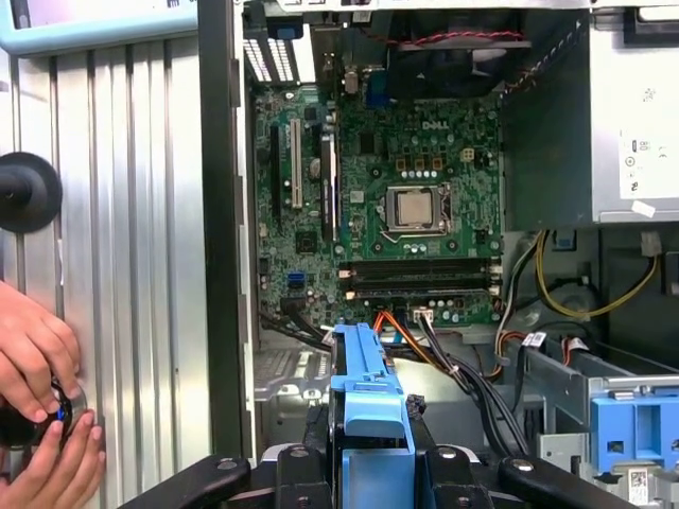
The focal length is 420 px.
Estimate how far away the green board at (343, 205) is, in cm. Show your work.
Actual span ~ 24.3 cm
Opposite edges: (257, 207), (499, 202)
Span in pixels = sqrt((499 - 257)**2 + (207 - 202)**2) = 242 px
Depth = focal length * actual span / span in pixels = 420 * 24.3 / 242 = 42.2 cm
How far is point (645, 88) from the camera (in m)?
0.280
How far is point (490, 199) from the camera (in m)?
0.422
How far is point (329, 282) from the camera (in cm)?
42.0
